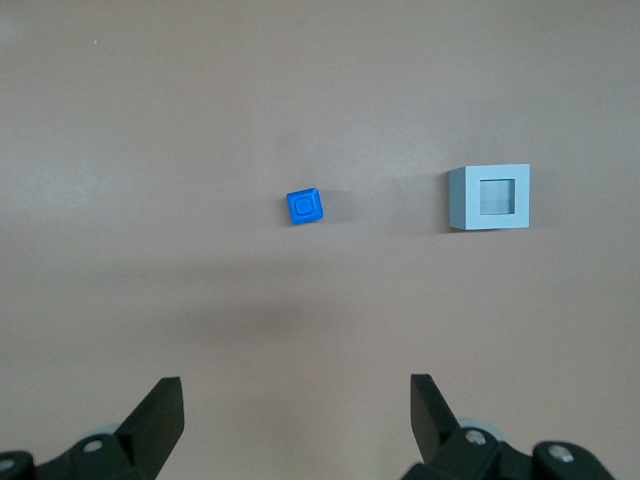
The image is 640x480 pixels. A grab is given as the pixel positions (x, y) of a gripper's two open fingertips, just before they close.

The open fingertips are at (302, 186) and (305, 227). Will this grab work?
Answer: Yes

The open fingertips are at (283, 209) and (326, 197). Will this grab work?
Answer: Yes

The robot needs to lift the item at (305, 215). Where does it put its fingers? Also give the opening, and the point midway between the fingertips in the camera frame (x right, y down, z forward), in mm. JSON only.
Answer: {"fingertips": [[284, 210], [327, 201]], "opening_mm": 68, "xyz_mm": [-28, -52, 588]}

